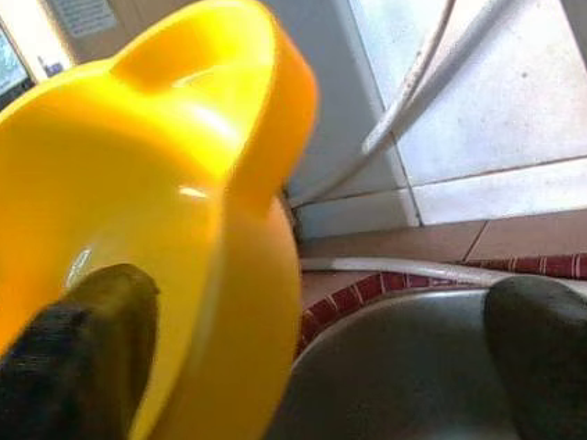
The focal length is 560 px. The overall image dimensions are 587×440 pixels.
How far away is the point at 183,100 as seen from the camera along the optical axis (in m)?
0.132

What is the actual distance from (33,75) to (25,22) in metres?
0.034

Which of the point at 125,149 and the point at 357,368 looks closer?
the point at 125,149

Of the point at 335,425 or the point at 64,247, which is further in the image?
the point at 335,425

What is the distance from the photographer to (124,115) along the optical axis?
139 millimetres

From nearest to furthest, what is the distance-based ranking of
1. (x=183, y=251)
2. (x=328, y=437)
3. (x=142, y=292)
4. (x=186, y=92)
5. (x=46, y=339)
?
(x=46, y=339), (x=142, y=292), (x=186, y=92), (x=183, y=251), (x=328, y=437)

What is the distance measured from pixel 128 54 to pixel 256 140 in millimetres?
49

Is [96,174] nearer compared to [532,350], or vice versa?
[532,350]

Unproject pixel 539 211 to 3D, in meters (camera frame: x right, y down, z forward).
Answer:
(0.175, -0.006, 0.403)

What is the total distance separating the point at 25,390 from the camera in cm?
6.0

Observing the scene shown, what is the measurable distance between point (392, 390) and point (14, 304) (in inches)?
12.01

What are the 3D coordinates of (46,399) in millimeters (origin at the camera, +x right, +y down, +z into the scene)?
(-28, 20, 60)

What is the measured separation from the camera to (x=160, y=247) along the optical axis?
6.11 inches

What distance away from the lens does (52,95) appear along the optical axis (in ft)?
0.444

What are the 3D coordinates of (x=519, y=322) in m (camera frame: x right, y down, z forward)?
(0.037, 0.017, 0.090)

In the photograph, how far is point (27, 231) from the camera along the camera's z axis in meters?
0.157

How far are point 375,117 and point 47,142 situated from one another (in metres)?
0.326

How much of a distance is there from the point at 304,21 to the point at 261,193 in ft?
1.221

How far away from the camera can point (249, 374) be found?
91 mm

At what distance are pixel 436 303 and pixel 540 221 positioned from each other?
0.096 metres

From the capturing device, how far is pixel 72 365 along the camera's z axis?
0.066m

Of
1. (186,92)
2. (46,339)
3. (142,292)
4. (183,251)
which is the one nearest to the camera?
(46,339)

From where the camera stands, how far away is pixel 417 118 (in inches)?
16.63
